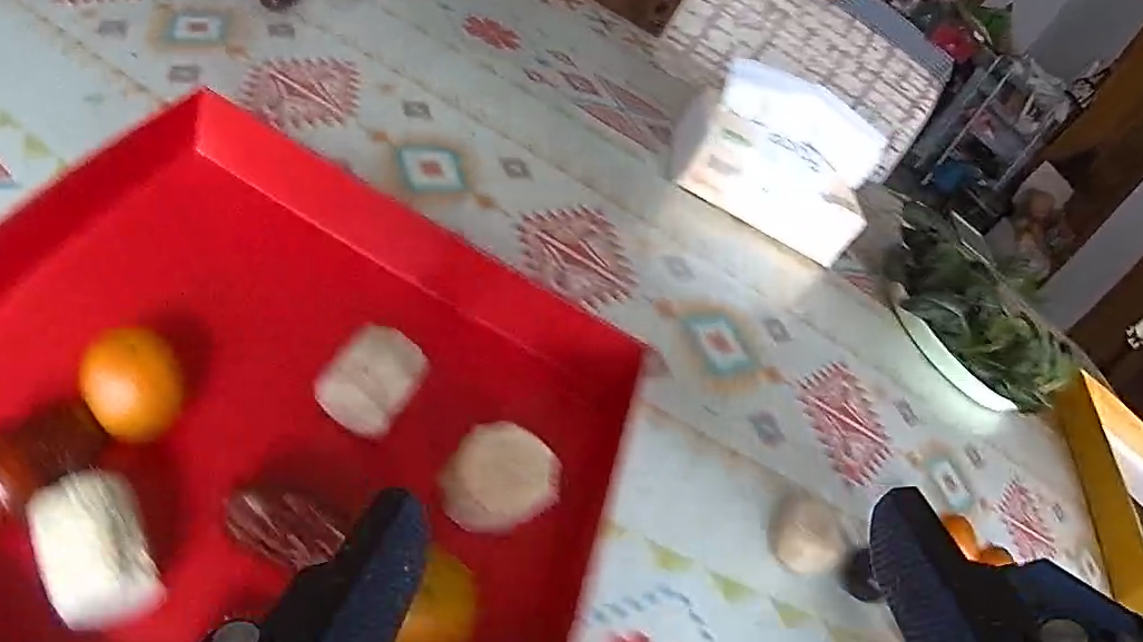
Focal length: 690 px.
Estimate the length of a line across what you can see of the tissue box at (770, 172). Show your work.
Actual size ≈ 7.0 cm
Opposite edges: (744, 221), (791, 137)
Apparent size = √((791 − 744)² + (221 − 137)²) = 96 px
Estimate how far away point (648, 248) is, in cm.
40.3
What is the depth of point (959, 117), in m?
3.677
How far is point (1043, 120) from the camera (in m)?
3.458
